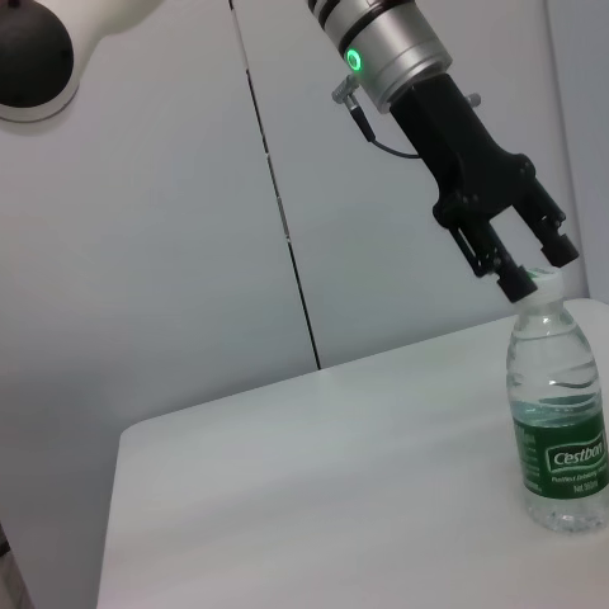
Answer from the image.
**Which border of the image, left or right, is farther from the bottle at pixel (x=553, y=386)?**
Left

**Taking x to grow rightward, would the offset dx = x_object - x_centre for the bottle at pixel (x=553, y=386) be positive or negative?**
Positive

